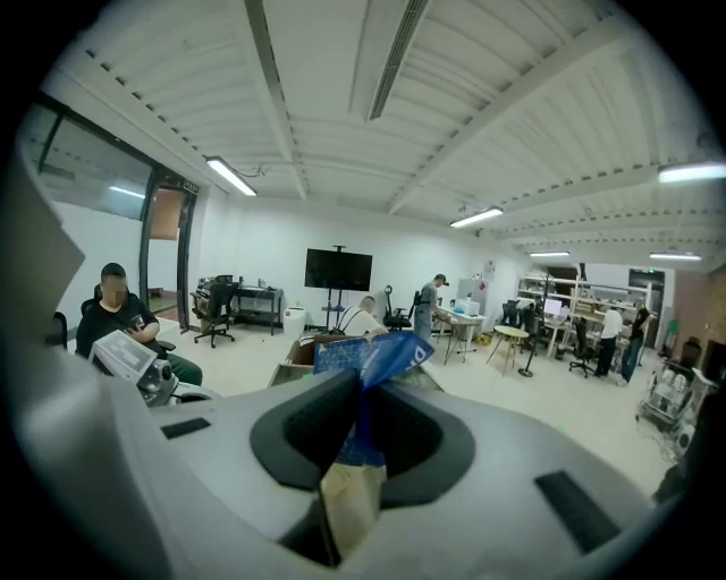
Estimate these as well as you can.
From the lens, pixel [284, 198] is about 10.1 ft away.
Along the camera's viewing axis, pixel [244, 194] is 9.6 ft out.
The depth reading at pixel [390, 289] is 11.4 ft.
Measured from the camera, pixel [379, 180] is 8.3 ft away.
